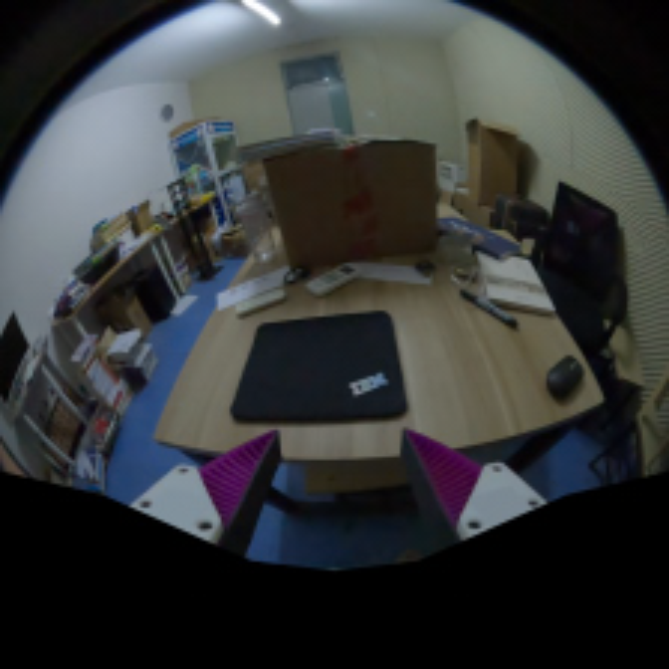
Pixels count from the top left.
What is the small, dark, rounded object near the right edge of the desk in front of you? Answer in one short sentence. It is a computer mouse.
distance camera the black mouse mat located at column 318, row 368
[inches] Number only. 15.9
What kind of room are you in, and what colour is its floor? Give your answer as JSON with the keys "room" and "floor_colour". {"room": "office", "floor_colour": "blue"}
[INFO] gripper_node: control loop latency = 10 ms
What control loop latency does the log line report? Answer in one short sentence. The log line reports a control loop latency of 10 ms.
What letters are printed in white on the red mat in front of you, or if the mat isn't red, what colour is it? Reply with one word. Black
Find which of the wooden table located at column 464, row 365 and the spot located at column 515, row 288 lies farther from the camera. spot located at column 515, row 288
